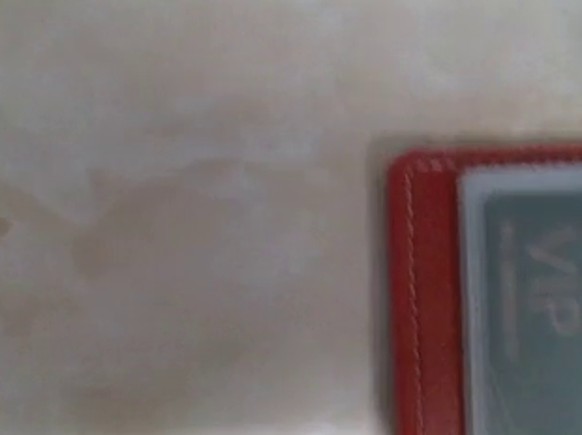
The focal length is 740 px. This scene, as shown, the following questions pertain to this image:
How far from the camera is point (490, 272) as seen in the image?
5.57 inches

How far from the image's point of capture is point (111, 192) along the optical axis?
13.1 cm

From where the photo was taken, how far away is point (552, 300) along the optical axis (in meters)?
0.144

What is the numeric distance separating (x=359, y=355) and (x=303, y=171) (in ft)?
0.120

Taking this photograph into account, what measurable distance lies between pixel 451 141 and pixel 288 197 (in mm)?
34

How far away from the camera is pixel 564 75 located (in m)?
0.154

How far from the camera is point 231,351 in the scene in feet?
0.447

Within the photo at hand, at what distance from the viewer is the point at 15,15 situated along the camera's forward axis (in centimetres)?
12.6

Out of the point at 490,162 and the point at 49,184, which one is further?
the point at 490,162

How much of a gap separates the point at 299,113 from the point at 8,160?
5.4cm

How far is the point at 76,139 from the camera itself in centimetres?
12.9

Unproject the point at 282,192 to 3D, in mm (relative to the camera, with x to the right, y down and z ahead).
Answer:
(-2, -5, 139)

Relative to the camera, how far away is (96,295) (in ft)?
0.425

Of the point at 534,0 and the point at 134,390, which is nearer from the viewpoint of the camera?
the point at 134,390

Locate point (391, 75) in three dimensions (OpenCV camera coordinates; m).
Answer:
(0.019, -0.027, 0.145)

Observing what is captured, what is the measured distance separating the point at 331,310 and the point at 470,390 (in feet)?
0.097

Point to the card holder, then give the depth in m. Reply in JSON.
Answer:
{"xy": [430, 417], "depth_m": 0.142}
